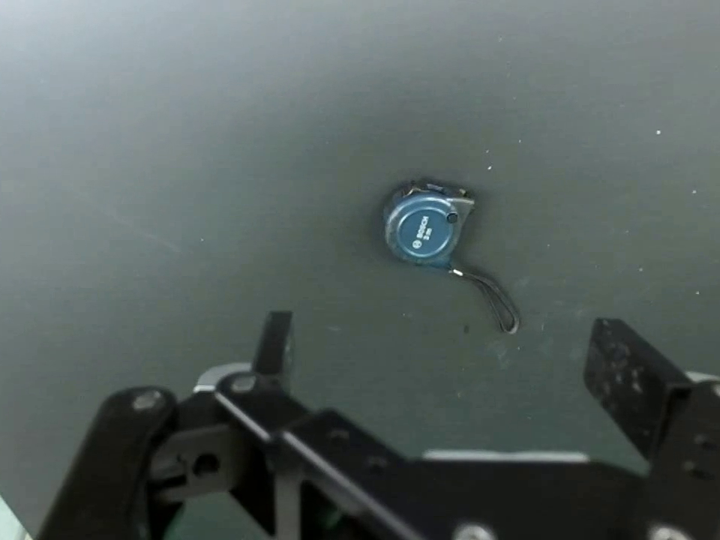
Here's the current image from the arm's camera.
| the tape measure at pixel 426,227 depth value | 41.1 cm. |
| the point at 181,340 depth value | 50.4 cm. |
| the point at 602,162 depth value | 42.0 cm. |
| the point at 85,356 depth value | 51.3 cm. |
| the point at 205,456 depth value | 11.2 cm. |
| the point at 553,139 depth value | 41.2 cm. |
